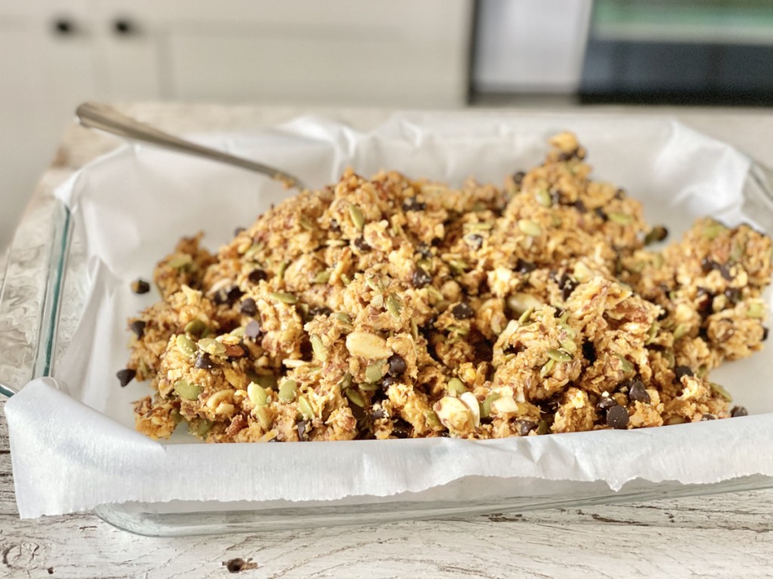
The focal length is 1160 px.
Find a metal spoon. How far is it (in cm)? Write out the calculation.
Pixel: (169, 141)
Endpoints: (76, 110), (302, 185)
Size in pixels = sqrt((302 - 76)**2 + (185 - 110)**2) = 238 px
Physical size ~ 10.3 cm
Distance = focal length * physical size / size in pixels = 1160 * 10.3 / 238 = 50.2 cm
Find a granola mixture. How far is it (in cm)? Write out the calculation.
Pixel: (448, 314)
Endpoints: (132, 341), (768, 281)
Size in pixels = sqrt((768 - 132)**2 + (341 - 281)**2) = 639 px
Physical size ~ 24.9 cm
Distance = focal length * physical size / size in pixels = 1160 * 24.9 / 639 = 45.2 cm
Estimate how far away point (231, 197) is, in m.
0.547
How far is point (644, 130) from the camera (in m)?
0.556
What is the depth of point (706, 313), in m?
0.481
